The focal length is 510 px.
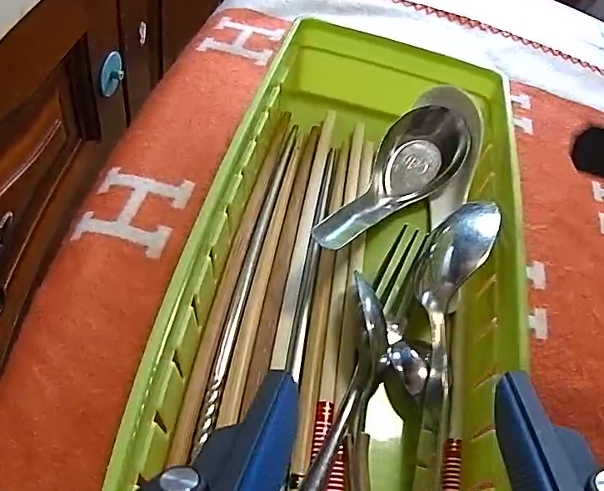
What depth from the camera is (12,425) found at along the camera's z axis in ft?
0.53

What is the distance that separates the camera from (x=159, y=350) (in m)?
0.14

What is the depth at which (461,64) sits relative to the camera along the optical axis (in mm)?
255

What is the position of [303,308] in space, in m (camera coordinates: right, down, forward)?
(0.000, 0.024, 0.200)

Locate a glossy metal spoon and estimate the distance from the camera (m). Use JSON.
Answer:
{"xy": [346, 416], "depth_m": 0.172}

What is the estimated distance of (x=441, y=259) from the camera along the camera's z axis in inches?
7.63

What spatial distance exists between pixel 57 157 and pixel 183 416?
256 mm

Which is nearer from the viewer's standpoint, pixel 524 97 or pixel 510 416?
pixel 510 416

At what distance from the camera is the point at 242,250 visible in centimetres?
21.1

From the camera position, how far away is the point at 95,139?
1.308 feet

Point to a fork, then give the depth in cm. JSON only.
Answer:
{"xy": [400, 266], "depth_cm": 21.3}

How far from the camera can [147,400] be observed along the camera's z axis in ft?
0.46

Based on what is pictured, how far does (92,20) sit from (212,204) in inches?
9.67

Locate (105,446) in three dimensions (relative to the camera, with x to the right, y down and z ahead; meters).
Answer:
(-0.072, 0.069, 0.162)

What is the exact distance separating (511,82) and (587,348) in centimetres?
20.6

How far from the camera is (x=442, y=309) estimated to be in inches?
7.72

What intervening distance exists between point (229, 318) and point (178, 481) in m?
0.11

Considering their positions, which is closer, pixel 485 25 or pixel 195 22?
pixel 485 25

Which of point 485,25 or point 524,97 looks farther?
point 485,25
